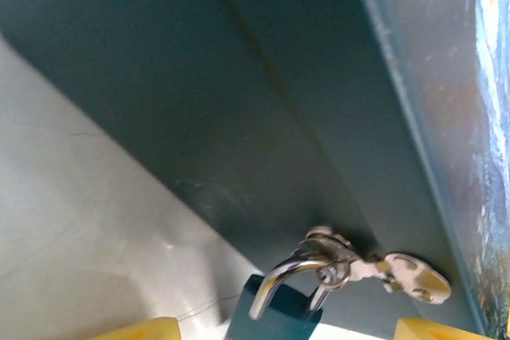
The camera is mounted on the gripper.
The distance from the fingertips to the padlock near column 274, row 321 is 0.005 m.
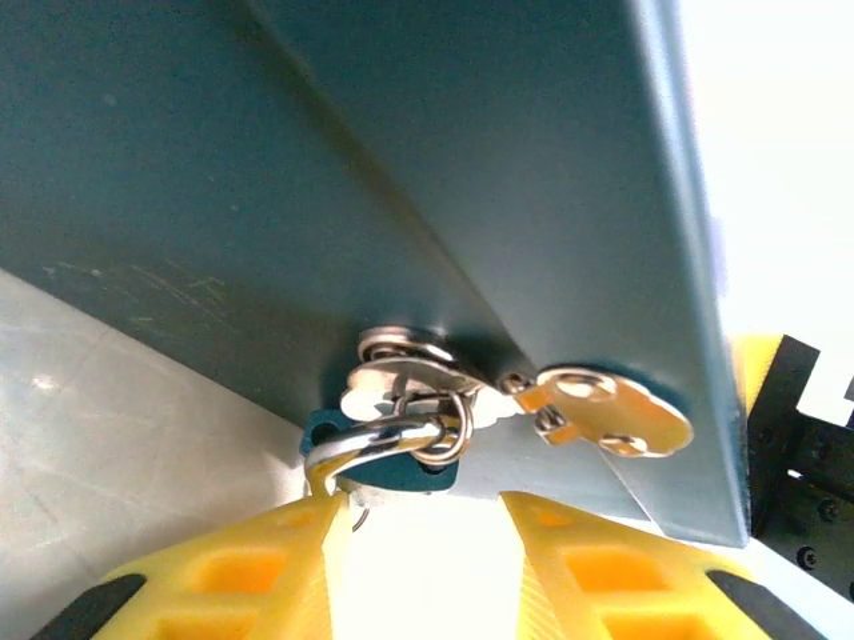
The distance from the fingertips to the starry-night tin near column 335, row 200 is 0.066 m.
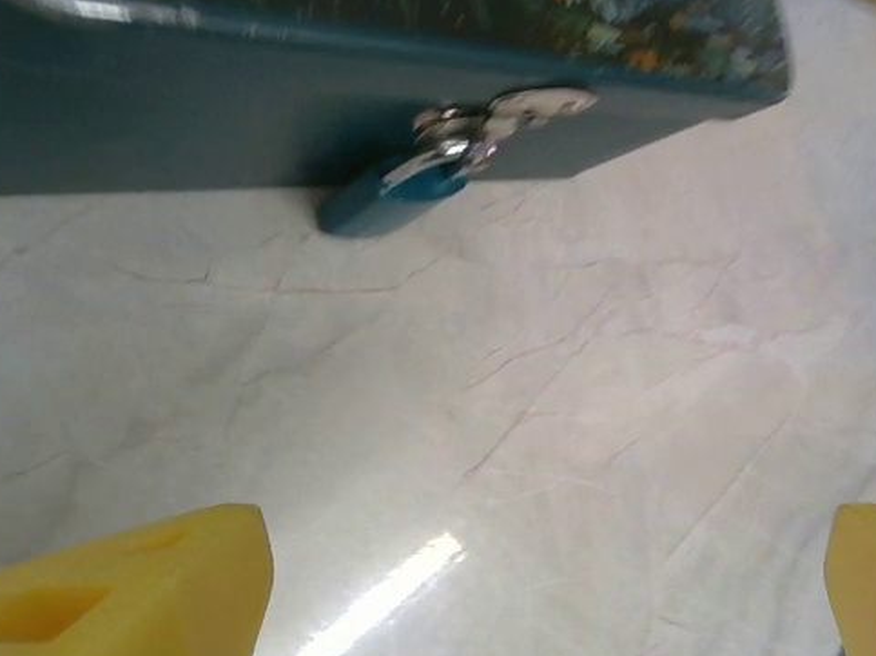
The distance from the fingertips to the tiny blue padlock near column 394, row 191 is 0.083 m.
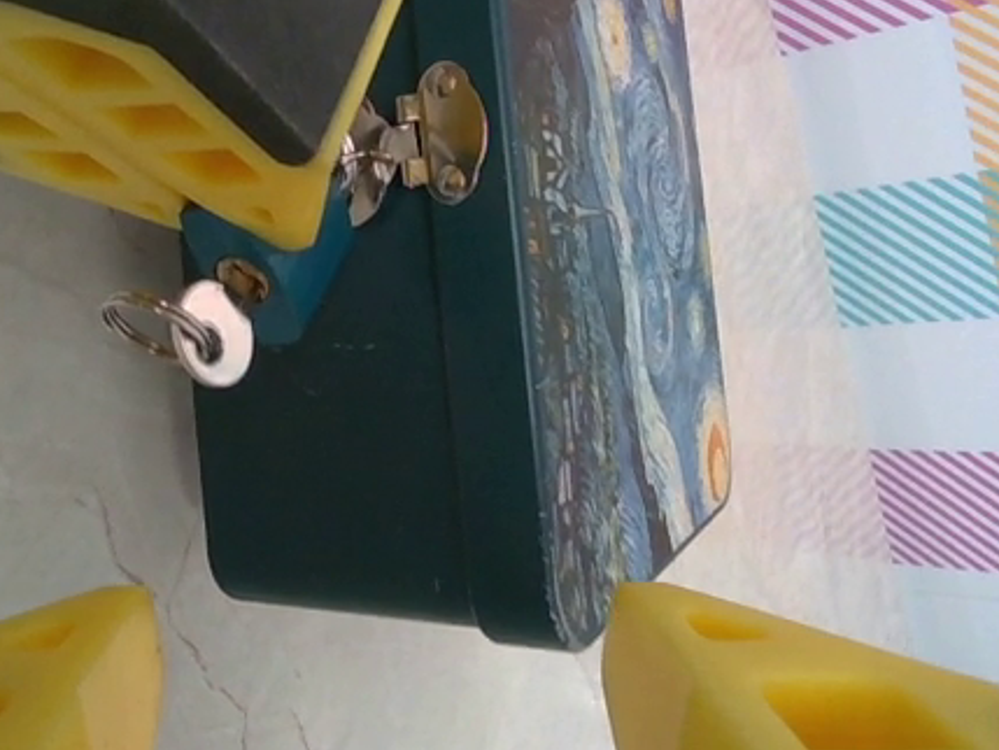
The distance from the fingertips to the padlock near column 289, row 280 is 0.054 m.
